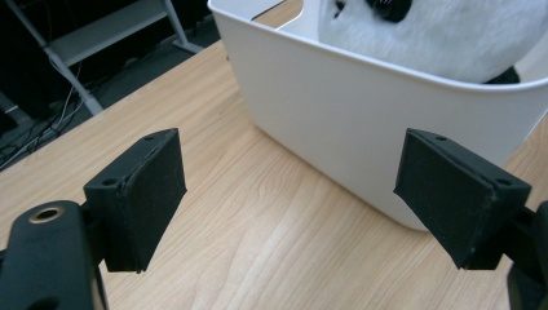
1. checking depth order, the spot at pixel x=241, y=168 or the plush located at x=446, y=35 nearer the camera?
Comparing the spot at pixel x=241, y=168 with the plush located at x=446, y=35, the nearer to the camera is the plush located at x=446, y=35.
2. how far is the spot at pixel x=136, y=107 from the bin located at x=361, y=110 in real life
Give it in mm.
The actual distance between the bin located at x=361, y=110 and the spot at pixel x=136, y=107 is close to 368 mm.
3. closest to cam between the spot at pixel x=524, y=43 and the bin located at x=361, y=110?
Between the spot at pixel x=524, y=43 and the bin located at x=361, y=110, the one more in the foreground is the spot at pixel x=524, y=43.
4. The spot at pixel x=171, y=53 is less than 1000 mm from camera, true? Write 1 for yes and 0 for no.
0
